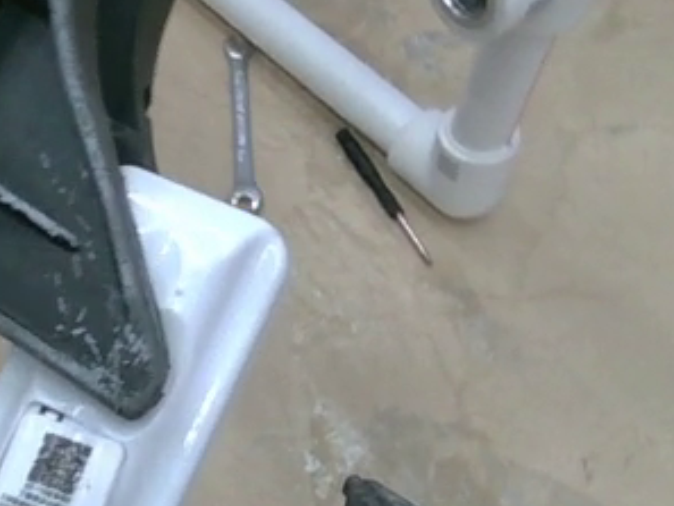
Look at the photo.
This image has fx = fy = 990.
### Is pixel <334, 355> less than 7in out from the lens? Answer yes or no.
No

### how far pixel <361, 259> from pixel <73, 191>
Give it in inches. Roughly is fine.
10in

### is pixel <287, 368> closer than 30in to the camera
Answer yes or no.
Yes

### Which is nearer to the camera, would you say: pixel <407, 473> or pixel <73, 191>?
Pixel <73, 191>

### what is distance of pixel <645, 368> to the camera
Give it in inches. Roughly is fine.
17in

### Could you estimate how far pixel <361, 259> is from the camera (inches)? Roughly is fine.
18in

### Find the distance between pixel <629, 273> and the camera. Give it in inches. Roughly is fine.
18in

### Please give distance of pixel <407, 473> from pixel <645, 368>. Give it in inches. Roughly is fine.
4in

